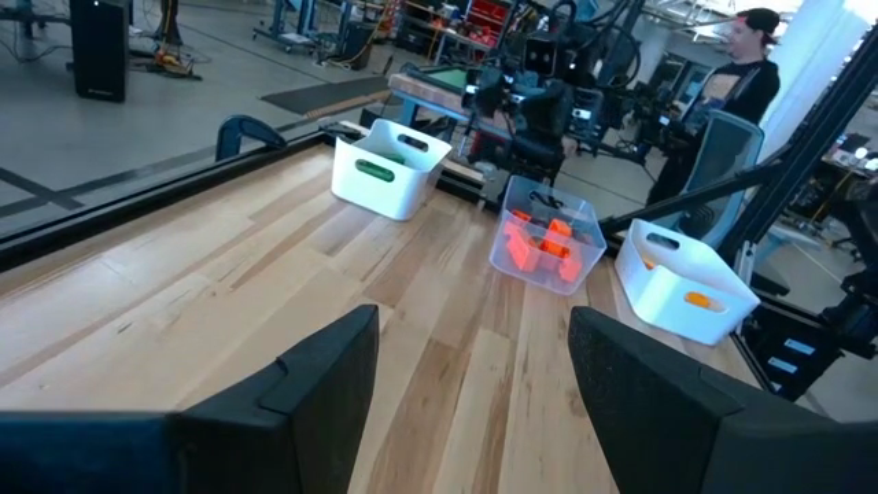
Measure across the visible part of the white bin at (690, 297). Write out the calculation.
True size ≈ 19.1 cm
Edges: (618, 258), (748, 314)
Apparent size = sqrt((748 - 618)^2 + (314 - 258)^2) = 142 px
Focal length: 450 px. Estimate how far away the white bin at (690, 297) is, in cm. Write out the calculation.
Distance = focal length * true size / apparent size = 450 * 19.1 / 142 = 60.5 cm
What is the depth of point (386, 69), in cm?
469.1
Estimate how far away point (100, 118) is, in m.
2.48
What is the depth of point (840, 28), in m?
2.41
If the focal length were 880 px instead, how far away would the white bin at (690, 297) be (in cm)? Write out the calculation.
Distance = focal length * true size / apparent size = 880 * 19.1 / 142 = 118.4 cm
